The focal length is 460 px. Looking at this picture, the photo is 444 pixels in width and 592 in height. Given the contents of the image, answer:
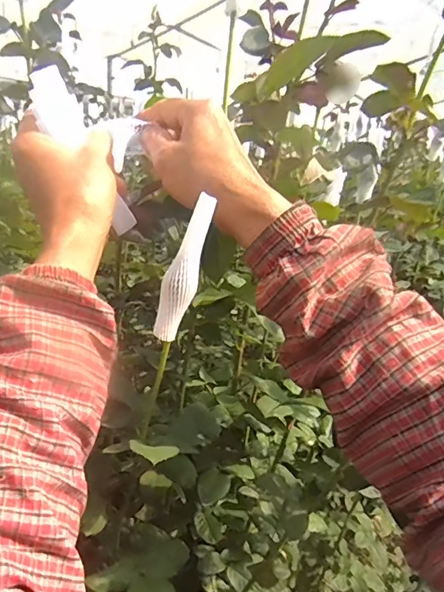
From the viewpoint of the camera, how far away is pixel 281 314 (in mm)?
329

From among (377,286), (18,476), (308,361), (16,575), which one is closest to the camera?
(16,575)

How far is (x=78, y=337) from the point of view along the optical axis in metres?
0.29

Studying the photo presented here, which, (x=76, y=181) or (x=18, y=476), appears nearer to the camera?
(x=18, y=476)

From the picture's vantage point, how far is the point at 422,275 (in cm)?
92.3

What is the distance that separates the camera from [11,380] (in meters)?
0.26

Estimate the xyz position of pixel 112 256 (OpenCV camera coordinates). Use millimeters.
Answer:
(-107, -36, 449)

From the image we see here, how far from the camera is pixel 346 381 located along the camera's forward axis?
0.982 ft

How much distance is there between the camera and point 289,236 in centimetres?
32.7

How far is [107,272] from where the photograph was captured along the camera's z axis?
447 millimetres

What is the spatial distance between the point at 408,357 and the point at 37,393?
230 millimetres

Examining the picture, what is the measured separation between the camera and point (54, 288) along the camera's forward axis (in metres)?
0.29

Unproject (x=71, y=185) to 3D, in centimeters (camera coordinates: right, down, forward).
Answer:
(-11.1, -7.9, 34.4)

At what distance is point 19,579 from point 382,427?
231 millimetres

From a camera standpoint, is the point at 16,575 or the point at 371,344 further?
the point at 371,344

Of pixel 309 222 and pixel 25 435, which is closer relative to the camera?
pixel 25 435

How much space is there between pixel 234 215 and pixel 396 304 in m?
0.13

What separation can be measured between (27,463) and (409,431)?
23.2cm

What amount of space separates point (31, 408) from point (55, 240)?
0.417 feet

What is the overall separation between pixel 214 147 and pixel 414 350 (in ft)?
0.65

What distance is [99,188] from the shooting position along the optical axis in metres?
0.35

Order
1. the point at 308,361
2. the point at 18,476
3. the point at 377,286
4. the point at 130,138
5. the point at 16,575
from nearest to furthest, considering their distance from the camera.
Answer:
the point at 16,575 < the point at 18,476 < the point at 377,286 < the point at 308,361 < the point at 130,138

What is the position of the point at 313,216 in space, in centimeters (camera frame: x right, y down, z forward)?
(6.3, -5.3, 33.9)
